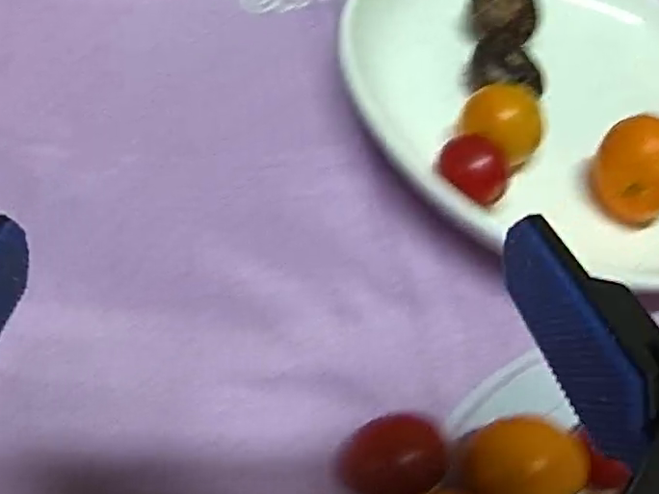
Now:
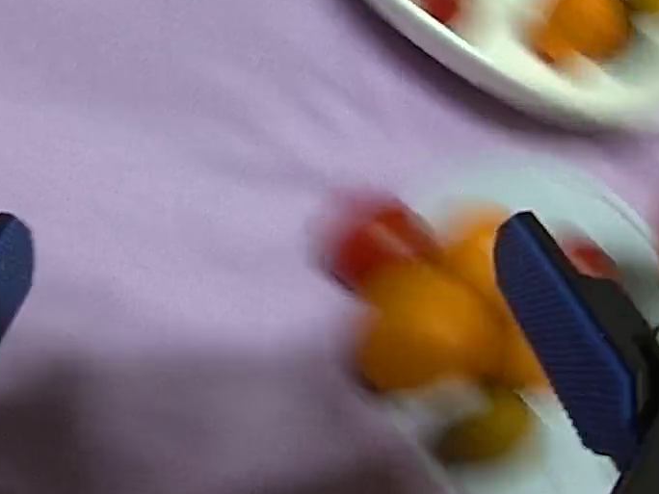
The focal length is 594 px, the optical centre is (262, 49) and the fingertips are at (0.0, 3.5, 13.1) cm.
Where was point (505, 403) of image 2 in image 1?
out of view
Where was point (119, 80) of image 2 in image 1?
[139, 278]
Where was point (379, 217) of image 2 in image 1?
[403, 427]
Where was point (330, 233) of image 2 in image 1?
[350, 445]
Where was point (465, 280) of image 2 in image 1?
out of view
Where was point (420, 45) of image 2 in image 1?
[463, 230]
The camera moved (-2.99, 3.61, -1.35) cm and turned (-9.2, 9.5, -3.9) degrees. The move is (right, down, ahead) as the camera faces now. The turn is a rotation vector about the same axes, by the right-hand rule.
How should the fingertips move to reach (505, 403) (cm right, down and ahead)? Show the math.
Same point in image 1: out of view, so can't triangulate
Estimated depth ≈ 13.7 cm
Right of the camera ≈ 6.9 cm
Down from the camera ≈ 10.1 cm
From the fingertips = (right, down, depth) − fingertips = (6.9, 10.1, 13.7) − (0.0, 3.5, 13.1) = (6.9, 6.6, 0.6) cm
Would the fingertips close on that exact spot? no
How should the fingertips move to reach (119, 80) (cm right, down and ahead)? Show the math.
Same point in image 1: (139, 278)
Lens distortion: too large to triangulate
Estimated depth ≈ 21.2 cm
Right of the camera = (x − centre x) × depth ÷ focal length = (119 − 262) × 21.2 ÷ 594 = -5.1 cm
Down from the camera = (y − centre y) × depth ÷ focal length = (80 − 49) × 21.2 ÷ 594 = 1.1 cm
From the fingertips = (right, down, depth) − fingertips = (-5.1, 1.1, 21.2) − (0.0, 3.5, 13.1) = (-5.1, -2.4, 8.1) cm
Would the fingertips close on that exact spot? no
